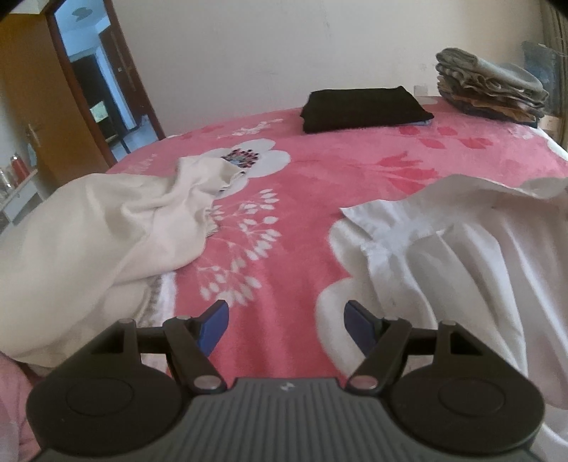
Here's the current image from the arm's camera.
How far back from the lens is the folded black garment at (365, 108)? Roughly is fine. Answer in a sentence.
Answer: Measured from the camera, the folded black garment at (365, 108) is 56 cm away.
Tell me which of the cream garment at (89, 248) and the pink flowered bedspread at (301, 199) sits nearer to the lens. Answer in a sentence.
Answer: Depth-wise, of the cream garment at (89, 248) and the pink flowered bedspread at (301, 199), the nearer is the cream garment.
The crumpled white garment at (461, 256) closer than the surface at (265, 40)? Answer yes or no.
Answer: yes
